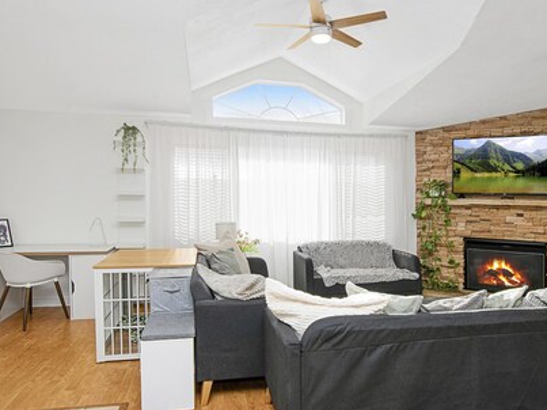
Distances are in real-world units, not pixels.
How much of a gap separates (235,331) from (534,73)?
3913mm

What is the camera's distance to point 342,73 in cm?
605

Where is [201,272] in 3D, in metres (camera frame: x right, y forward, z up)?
(-0.56, 3.42, -0.53)

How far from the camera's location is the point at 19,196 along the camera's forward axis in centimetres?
551

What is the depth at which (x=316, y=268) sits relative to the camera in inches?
222

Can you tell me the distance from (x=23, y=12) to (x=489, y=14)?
3617 mm

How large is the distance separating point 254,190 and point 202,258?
2115mm

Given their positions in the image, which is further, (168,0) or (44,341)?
(44,341)

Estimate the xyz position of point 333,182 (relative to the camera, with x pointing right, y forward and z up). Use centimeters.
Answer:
(89, 646, 32)

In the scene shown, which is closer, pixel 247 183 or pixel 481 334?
pixel 481 334

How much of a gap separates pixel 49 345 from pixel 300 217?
3.54m

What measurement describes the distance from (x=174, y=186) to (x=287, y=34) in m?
2.44

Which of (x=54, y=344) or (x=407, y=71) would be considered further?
(x=407, y=71)

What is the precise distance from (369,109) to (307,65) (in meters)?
1.08

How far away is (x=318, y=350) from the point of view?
2071mm

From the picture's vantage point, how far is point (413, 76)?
498cm

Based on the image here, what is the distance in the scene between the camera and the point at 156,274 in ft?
11.1

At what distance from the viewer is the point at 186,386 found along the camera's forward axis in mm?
2750

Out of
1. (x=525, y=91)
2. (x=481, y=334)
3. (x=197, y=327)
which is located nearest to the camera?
(x=481, y=334)

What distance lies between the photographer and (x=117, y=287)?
4.52 metres

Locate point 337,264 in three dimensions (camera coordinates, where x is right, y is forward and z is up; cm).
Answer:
(87, 588, -80)

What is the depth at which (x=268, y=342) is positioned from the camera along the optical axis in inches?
105

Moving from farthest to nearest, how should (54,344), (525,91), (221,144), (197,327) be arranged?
(221,144) → (525,91) → (54,344) → (197,327)
